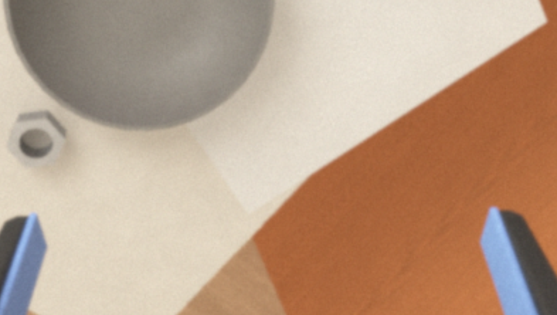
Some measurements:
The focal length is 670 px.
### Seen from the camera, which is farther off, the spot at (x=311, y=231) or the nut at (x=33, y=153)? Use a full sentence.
Measured from the camera, the farther of the spot at (x=311, y=231) and the nut at (x=33, y=153) is the spot at (x=311, y=231).

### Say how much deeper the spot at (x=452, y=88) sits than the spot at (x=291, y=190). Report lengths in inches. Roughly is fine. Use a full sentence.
The camera's distance to the spot at (x=452, y=88) is greater than its distance to the spot at (x=291, y=190) by 20 in.

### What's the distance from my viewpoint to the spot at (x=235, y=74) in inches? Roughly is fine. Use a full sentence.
Relative to the camera, the spot at (x=235, y=74) sits at a depth of 17 in.

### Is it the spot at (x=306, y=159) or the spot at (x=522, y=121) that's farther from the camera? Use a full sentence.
Depth comparison of the spot at (x=306, y=159) and the spot at (x=522, y=121): the farther is the spot at (x=522, y=121).

